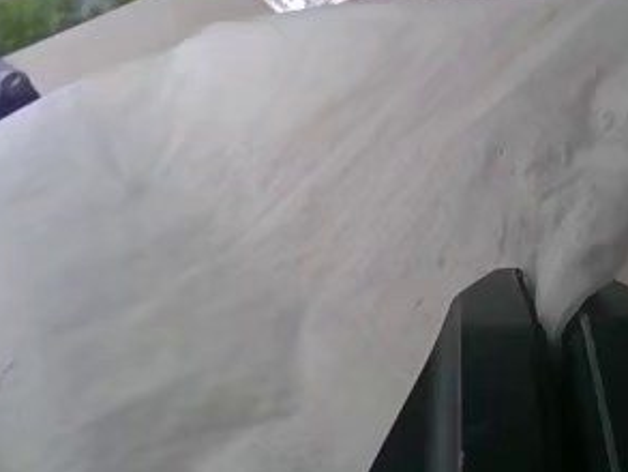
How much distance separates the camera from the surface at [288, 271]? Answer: about 15.1 cm
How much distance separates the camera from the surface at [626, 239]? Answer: about 8.3 cm
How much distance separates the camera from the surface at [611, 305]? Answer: about 7.5 cm
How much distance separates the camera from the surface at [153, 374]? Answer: about 14.6 cm
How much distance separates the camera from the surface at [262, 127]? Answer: about 18.8 cm
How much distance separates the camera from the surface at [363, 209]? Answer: about 15.0 cm
